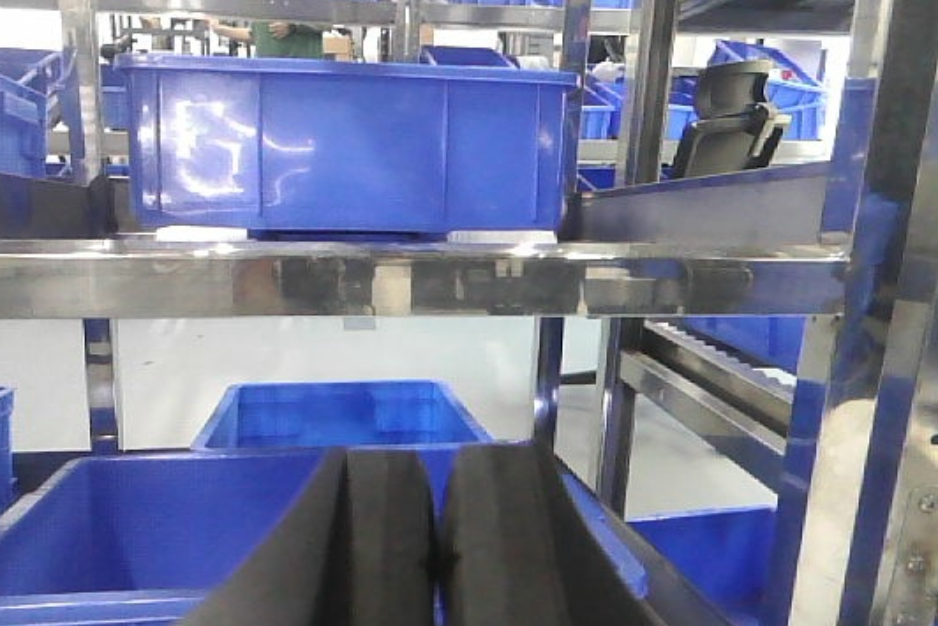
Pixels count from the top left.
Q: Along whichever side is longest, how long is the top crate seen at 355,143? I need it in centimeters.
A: 42.7
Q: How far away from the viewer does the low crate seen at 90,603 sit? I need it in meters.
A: 0.535
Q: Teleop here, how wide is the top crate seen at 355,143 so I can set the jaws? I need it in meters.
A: 0.166
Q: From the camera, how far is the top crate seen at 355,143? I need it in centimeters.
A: 86.9
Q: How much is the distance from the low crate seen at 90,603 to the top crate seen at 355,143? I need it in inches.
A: 19.3
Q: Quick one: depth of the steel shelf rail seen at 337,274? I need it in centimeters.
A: 49.5
